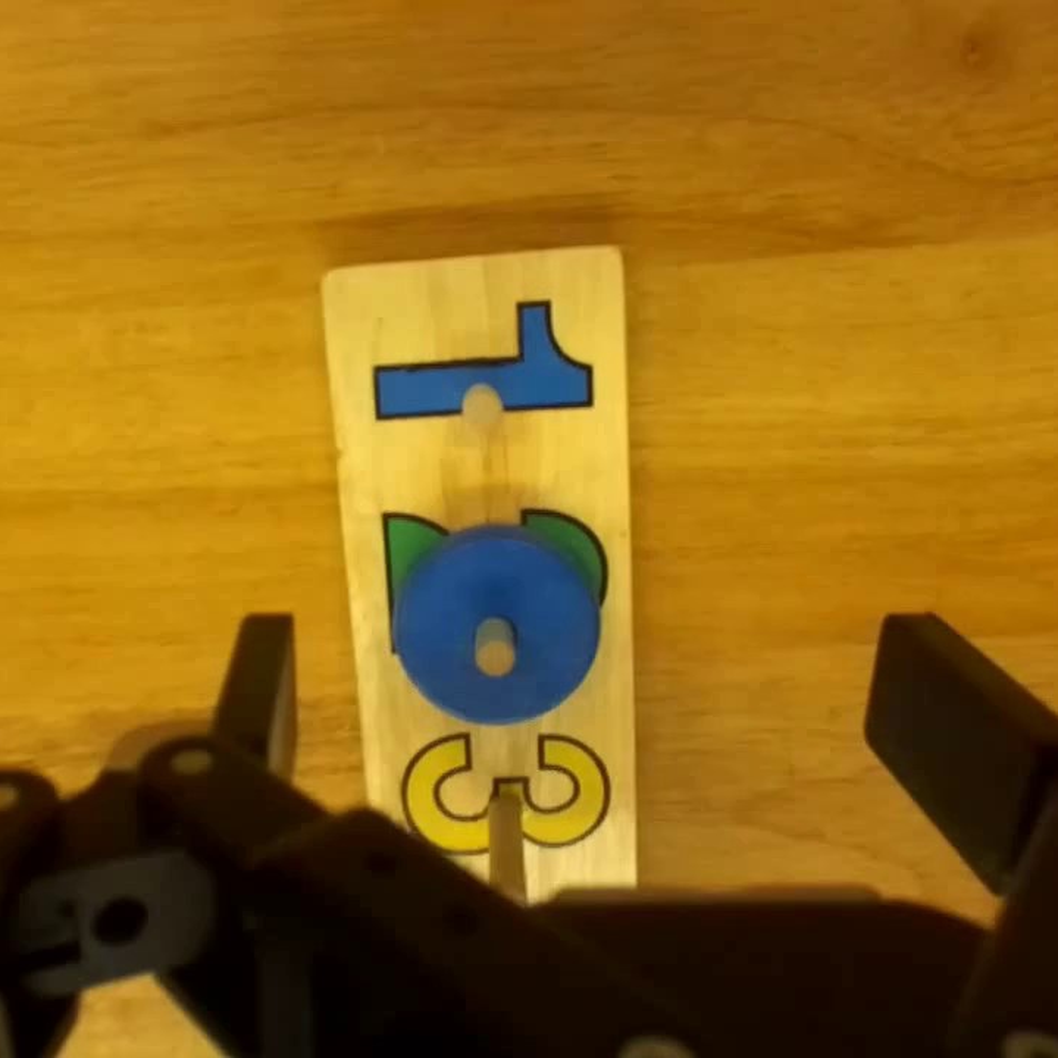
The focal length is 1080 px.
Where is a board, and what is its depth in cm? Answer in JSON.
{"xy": [470, 340], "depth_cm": 19.3}
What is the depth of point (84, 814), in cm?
11.1
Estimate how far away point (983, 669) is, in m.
0.14
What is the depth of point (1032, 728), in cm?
12.6
